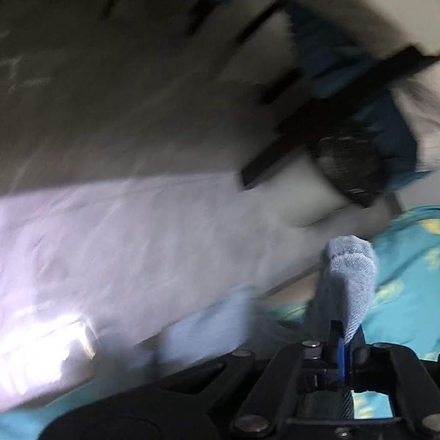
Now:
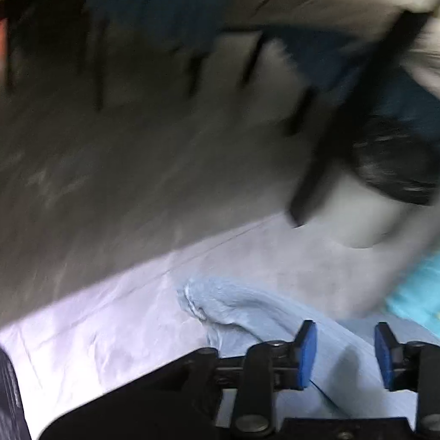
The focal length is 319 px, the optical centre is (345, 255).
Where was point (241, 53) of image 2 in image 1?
[246, 11]
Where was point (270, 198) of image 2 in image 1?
[228, 156]
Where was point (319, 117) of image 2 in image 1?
[293, 96]
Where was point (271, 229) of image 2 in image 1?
[221, 185]
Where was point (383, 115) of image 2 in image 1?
[353, 118]
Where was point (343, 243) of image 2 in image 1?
[280, 216]
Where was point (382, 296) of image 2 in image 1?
[297, 274]
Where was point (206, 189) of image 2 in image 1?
[176, 129]
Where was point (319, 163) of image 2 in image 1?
[285, 141]
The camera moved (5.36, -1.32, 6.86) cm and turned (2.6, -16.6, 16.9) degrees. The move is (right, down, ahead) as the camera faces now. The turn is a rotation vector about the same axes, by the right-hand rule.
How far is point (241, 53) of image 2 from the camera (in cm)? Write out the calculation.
In image 1: (246, 11)
Lens distortion: too large to triangulate
Depth by eye ≈ 106.4 cm
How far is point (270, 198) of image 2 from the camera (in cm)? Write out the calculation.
In image 1: (228, 156)
Lens distortion: too large to triangulate
Depth by eye ≈ 75.2 cm
